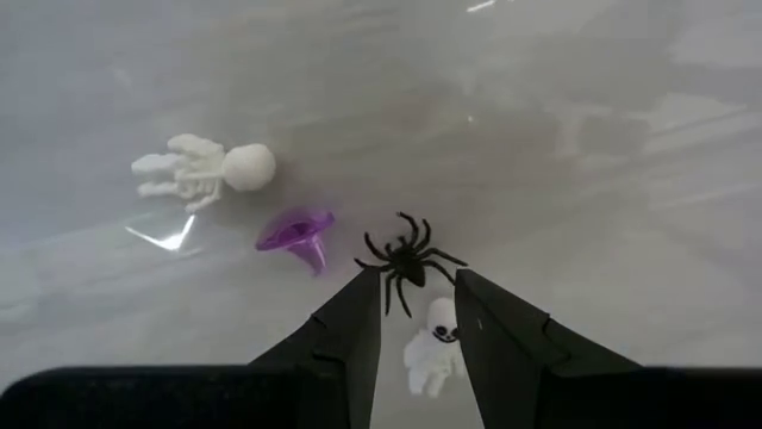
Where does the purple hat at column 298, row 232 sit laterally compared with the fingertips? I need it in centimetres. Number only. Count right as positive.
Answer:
-3.6
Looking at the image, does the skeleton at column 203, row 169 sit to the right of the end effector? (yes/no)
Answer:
no
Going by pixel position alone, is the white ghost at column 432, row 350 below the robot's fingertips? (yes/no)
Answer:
yes
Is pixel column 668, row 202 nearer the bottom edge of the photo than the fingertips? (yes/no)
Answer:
no
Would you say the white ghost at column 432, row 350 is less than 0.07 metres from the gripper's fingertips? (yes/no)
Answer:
yes
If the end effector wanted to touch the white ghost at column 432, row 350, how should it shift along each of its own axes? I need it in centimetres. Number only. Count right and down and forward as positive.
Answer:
(0.6, 2.8, 0.7)
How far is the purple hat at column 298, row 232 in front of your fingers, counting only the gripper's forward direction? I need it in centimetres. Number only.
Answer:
1.2
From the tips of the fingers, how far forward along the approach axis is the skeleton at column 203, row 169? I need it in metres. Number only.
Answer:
0.007
